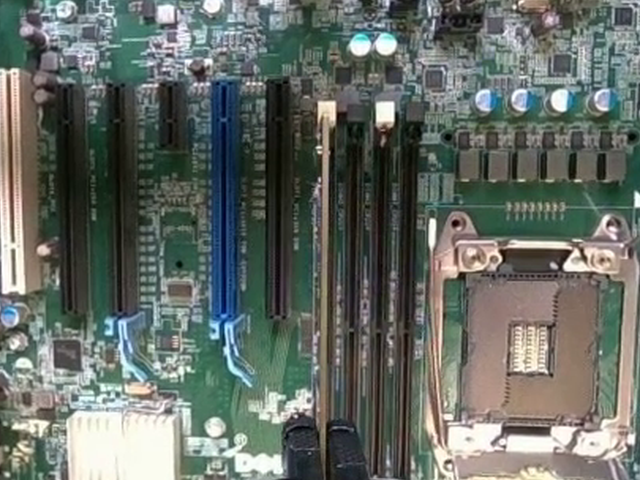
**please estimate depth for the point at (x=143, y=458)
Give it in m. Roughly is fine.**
0.24 m.

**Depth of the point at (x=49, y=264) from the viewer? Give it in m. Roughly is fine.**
0.24 m.

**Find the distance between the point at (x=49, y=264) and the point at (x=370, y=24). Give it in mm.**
156 mm.

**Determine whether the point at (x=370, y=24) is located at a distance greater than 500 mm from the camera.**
No.

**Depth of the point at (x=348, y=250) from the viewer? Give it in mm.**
238 mm.

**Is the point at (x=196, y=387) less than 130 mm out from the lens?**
No.

